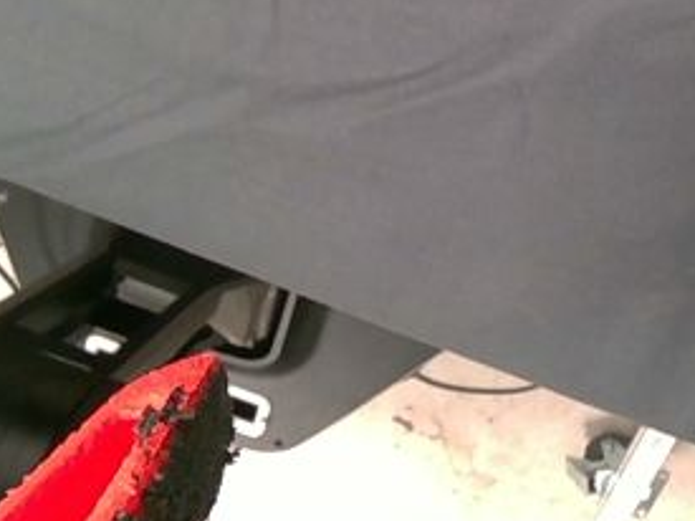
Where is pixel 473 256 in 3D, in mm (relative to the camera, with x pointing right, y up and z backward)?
(40, 1, -307)

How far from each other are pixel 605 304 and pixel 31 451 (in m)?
0.39

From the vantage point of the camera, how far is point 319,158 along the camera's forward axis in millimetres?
303

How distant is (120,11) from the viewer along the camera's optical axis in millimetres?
294

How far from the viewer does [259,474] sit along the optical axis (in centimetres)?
156.9

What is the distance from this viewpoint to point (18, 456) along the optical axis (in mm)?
583

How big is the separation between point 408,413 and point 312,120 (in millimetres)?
1212

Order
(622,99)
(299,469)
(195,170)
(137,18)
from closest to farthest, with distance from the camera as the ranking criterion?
1. (622,99)
2. (137,18)
3. (195,170)
4. (299,469)

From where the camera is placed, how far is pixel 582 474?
53.72 inches

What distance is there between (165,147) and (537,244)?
0.390 ft

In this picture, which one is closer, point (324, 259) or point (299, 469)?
point (324, 259)

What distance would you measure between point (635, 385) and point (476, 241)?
7.3 cm

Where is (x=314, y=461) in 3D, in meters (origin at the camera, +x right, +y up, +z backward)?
(-0.041, -0.297, -1.542)

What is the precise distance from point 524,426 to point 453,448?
11.4 centimetres

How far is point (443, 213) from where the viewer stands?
11.89 inches

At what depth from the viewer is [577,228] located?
0.29 m

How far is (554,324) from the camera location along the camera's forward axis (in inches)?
12.27

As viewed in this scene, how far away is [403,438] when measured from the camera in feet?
4.91

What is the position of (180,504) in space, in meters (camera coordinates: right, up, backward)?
(-0.014, -0.021, -0.093)

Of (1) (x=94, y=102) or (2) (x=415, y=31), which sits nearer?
(2) (x=415, y=31)

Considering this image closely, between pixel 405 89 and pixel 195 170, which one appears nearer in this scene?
pixel 405 89

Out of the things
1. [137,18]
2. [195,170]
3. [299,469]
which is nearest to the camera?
[137,18]

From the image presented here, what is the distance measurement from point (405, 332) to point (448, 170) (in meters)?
0.06
